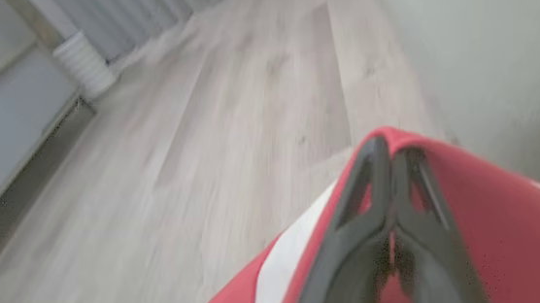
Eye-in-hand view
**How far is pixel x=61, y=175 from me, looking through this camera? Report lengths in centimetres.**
247.4 centimetres

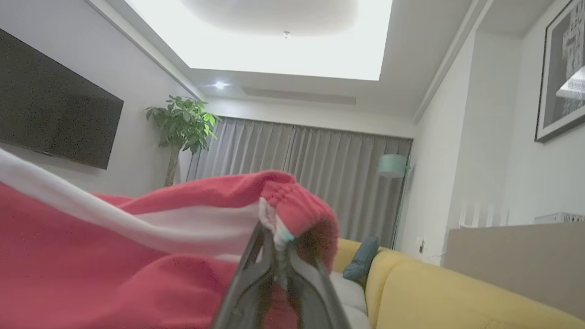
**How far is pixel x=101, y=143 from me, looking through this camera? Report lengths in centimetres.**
273.6 centimetres

